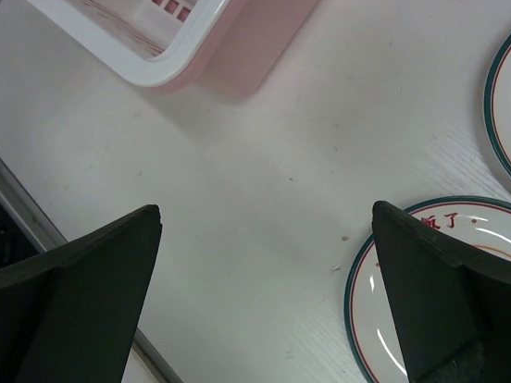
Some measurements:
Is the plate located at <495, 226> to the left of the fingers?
no

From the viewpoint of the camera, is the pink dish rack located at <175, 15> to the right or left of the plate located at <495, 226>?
left

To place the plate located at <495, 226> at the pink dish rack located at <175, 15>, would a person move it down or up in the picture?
up

